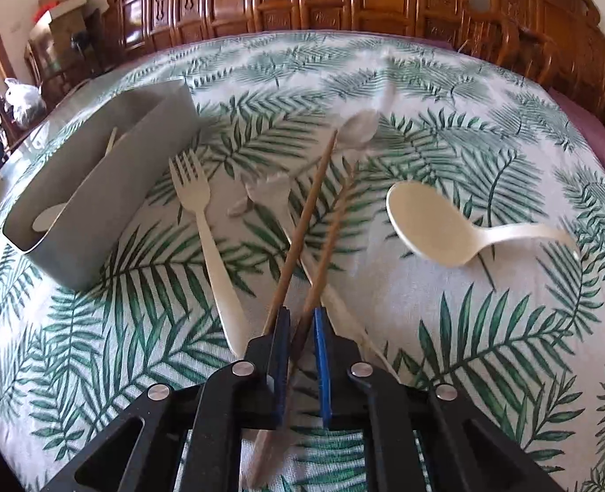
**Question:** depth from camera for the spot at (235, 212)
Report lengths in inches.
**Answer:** 6.8

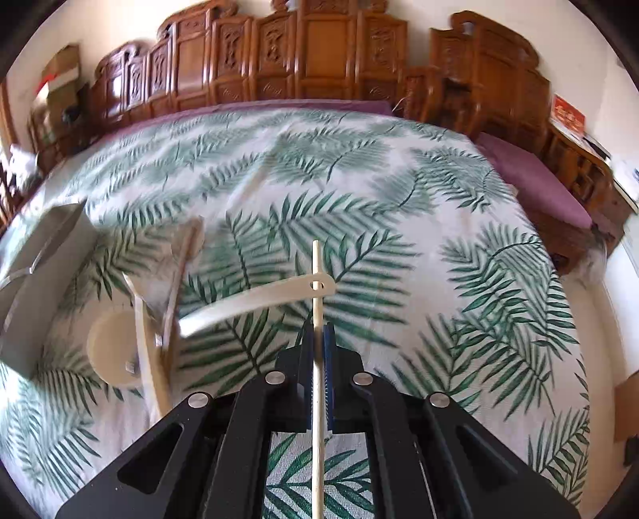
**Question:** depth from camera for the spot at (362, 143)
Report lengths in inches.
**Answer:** 12.7

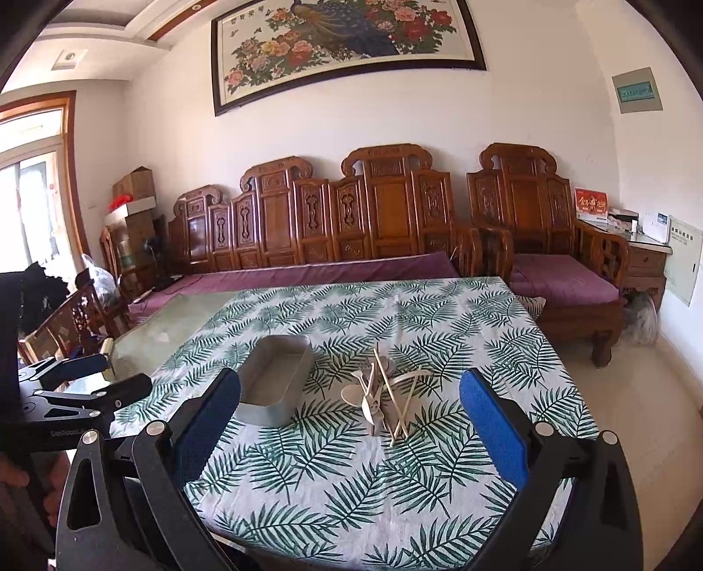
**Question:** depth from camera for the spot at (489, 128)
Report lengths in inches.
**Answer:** 47.1

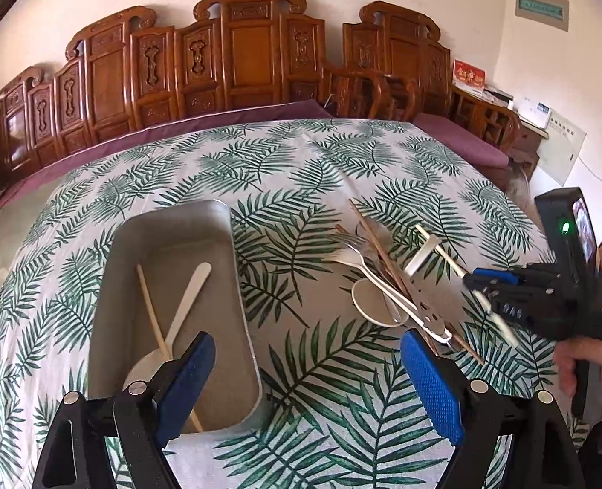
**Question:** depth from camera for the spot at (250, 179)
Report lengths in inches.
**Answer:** 15.0

